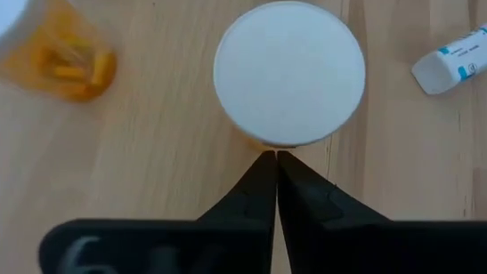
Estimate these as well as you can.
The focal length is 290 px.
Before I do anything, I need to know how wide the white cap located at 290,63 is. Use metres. Looks like 0.043 metres.
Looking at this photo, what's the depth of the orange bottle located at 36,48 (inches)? Roughly 3.9 inches from the viewpoint.
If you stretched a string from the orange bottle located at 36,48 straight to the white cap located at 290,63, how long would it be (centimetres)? Roughly 8.7 centimetres in a straight line.
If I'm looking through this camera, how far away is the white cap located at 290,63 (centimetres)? 8.3 centimetres.
